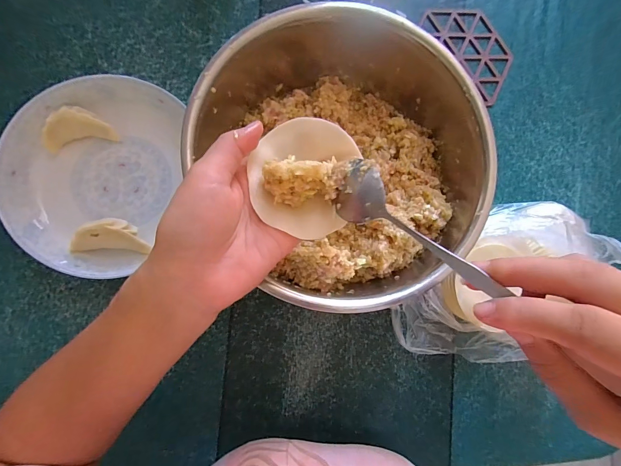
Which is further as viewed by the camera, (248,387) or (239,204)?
(248,387)

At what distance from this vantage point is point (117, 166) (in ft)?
1.160

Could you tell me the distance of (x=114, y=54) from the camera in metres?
0.379

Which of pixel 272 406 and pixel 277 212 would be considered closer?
pixel 277 212

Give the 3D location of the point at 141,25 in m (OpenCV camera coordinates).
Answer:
(-0.189, -0.233, 0.384)

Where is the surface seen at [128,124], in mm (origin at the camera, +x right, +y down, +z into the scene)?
(-190, -113, 354)

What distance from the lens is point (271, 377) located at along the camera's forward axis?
0.344 m

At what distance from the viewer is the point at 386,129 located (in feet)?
1.102

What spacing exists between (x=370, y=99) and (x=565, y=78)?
27.5 centimetres

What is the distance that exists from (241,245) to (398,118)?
0.714ft

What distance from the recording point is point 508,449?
0.352 metres

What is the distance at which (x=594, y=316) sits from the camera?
122 millimetres

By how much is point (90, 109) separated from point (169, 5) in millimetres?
153

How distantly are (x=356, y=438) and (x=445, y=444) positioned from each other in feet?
0.336

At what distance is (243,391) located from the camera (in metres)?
0.339

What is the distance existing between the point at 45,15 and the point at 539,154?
59.3 cm

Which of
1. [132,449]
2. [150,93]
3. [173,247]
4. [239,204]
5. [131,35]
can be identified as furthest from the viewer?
[131,35]

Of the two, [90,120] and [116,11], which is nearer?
[90,120]

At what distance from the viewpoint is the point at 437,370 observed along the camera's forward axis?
0.359 metres

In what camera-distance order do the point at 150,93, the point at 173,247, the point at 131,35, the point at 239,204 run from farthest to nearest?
the point at 131,35 > the point at 150,93 > the point at 239,204 > the point at 173,247

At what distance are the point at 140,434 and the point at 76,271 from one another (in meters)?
0.169

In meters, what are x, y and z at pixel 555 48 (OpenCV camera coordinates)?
(0.319, -0.239, 0.423)

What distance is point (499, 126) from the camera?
0.404 metres
